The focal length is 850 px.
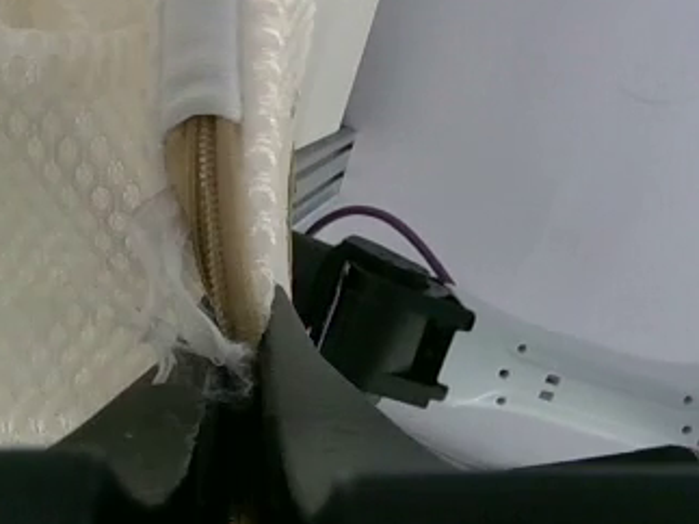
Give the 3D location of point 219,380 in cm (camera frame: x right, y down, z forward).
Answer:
(-1.6, 1.4, 10.2)

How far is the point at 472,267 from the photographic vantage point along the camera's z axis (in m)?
0.838

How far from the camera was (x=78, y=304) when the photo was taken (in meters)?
0.137

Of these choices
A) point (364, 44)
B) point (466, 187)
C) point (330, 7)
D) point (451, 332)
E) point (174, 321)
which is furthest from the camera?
point (466, 187)

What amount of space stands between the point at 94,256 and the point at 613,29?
2.310ft

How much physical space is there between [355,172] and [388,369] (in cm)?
36.9

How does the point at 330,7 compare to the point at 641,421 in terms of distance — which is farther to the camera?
the point at 330,7

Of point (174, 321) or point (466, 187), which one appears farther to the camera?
point (466, 187)

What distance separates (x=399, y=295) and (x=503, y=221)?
345 millimetres

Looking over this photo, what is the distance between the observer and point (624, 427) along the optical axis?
21.10 inches

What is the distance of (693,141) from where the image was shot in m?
0.758

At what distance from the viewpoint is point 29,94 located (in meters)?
0.125

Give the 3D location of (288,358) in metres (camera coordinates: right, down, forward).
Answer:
(-0.008, 0.012, 0.109)

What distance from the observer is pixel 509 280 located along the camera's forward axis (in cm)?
83.3

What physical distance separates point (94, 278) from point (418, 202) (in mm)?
712

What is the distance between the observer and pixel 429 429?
2.797 ft

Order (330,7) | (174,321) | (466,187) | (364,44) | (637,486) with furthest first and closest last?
(466,187), (364,44), (330,7), (174,321), (637,486)

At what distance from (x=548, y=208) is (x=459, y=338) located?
331 mm

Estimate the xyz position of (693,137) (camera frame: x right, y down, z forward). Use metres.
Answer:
(0.293, -0.108, 0.757)

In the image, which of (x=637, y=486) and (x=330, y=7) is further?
(x=330, y=7)

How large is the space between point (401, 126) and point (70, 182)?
70.6 centimetres

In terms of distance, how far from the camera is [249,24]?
10.8cm

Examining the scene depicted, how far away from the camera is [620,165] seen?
2.558 ft
